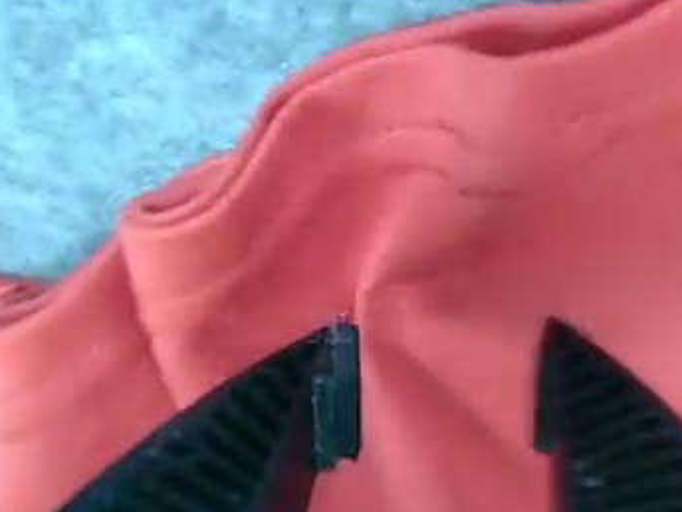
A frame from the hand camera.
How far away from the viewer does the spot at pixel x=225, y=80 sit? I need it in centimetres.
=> Its depth is about 12.2 cm.
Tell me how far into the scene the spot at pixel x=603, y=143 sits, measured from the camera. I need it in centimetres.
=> Close to 11.4 cm.
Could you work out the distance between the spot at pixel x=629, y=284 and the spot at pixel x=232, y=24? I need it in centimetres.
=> Roughly 6.5 cm.
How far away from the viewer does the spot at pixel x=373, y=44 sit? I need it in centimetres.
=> Approximately 11.3 cm.
